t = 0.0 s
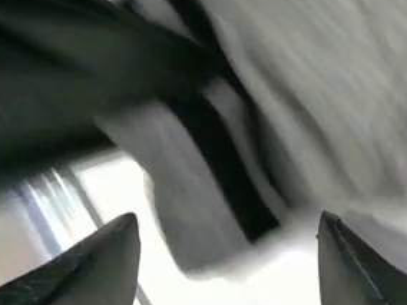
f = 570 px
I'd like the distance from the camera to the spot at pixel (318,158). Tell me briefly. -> It's about 0.139 m away.
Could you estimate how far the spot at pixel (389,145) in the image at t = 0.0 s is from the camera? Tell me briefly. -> It's roughly 0.125 m from the lens.
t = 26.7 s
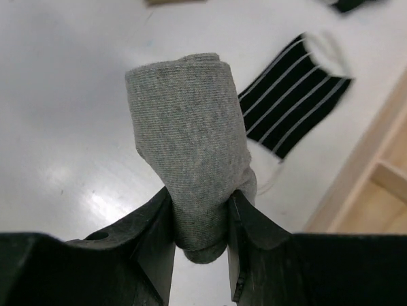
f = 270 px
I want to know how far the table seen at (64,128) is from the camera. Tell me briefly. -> Around 0.299 m.
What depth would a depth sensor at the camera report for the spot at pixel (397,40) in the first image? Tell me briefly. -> Maybe 0.113 m.
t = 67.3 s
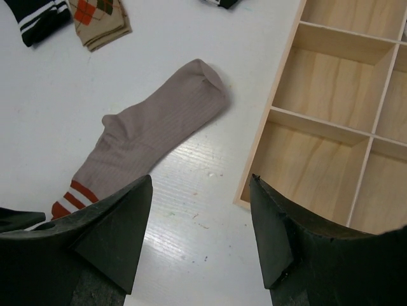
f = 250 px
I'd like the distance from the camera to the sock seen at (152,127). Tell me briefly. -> About 0.339 m from the camera.
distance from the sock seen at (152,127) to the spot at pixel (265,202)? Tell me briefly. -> Roughly 0.259 m.
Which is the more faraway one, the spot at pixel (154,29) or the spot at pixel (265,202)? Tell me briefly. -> It's the spot at pixel (154,29).
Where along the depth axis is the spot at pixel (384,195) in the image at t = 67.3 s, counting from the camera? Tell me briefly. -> About 0.282 m.
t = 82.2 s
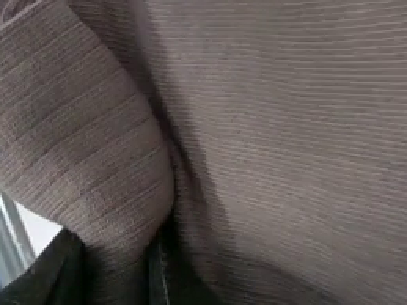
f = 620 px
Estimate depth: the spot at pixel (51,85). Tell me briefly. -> About 0.122 m.
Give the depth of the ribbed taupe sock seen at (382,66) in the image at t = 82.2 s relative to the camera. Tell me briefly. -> I'd estimate 0.089 m.
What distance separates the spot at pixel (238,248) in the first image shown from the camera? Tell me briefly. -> Somewhere near 0.146 m.
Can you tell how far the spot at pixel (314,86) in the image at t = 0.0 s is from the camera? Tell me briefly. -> Somewhere near 0.131 m.
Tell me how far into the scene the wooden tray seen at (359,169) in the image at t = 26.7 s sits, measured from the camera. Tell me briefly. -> I'd estimate 0.246 m.
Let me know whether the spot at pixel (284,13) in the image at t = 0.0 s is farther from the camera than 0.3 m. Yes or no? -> No.
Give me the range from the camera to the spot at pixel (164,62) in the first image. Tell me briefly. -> 0.147 m.
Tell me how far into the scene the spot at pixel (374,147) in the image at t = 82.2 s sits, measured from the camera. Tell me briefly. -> Roughly 0.096 m.
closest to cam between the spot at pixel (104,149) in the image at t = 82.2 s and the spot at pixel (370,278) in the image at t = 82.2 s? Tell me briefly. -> The spot at pixel (370,278) in the image at t = 82.2 s is closer.
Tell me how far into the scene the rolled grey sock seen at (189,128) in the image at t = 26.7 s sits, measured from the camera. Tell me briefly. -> Approximately 0.109 m.
